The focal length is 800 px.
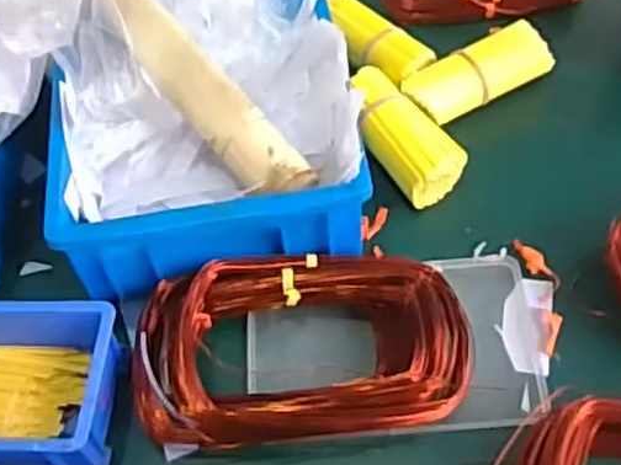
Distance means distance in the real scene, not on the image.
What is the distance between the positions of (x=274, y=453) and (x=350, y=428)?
49mm

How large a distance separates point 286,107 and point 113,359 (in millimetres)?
203

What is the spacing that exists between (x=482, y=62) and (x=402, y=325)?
0.767ft

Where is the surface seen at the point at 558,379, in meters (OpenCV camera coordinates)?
(0.154, 0.092, 0.489)

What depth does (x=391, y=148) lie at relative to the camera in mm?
569

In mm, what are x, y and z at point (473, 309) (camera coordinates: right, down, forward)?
(108, 51, 524)

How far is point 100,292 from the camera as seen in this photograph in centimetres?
53.2

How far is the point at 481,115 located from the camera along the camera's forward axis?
62.7cm

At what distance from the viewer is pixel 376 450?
0.470 metres

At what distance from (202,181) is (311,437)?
7.11 inches

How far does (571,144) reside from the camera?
62.3 cm

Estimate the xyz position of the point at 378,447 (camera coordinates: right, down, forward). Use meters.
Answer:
(0.041, 0.129, 0.471)

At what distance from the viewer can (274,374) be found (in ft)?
1.674

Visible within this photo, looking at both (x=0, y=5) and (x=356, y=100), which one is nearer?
(x=356, y=100)

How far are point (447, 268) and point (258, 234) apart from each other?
0.430ft

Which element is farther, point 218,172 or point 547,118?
point 547,118

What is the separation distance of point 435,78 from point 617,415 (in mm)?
287

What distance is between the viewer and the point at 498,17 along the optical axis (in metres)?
0.699

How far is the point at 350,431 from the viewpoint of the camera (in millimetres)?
481

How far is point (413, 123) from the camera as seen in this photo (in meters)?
0.579

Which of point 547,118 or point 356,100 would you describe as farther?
point 547,118
